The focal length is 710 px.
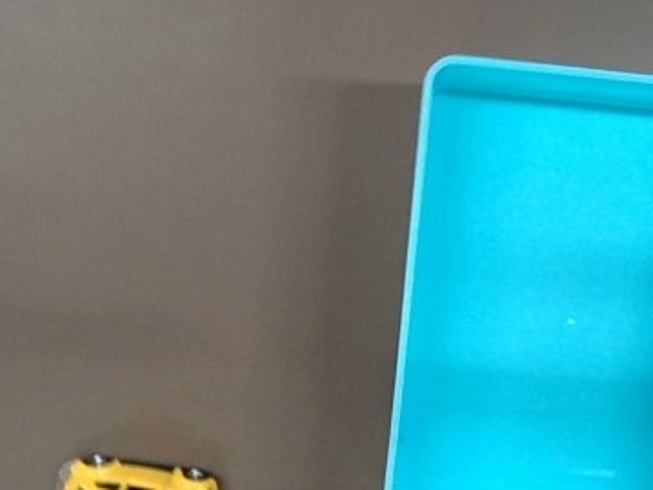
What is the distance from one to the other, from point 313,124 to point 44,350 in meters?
0.243

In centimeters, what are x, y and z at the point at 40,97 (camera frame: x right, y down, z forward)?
(-18.2, -9.4, 47.3)

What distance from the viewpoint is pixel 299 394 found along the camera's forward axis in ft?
1.621

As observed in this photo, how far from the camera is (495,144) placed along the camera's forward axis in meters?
0.455

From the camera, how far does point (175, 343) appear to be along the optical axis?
1.622 ft

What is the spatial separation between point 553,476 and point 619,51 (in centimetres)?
29.7

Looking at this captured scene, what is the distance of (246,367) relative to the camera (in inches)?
19.43

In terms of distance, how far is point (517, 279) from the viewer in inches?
18.44

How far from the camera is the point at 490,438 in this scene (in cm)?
48.8

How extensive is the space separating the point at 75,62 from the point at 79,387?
218 millimetres

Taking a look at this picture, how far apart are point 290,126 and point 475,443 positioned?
25.4 centimetres

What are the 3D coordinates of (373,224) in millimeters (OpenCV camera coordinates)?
(32, -13, 470)

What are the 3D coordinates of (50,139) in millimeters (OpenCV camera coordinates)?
(-178, -68, 477)

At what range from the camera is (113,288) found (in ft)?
1.610

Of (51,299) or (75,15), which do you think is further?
(51,299)

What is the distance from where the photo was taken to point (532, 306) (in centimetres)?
47.1

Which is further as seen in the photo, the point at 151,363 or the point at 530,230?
the point at 151,363

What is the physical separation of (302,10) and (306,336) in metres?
0.213

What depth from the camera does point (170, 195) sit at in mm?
477

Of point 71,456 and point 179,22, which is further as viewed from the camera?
point 71,456

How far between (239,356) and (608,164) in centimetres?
28.1
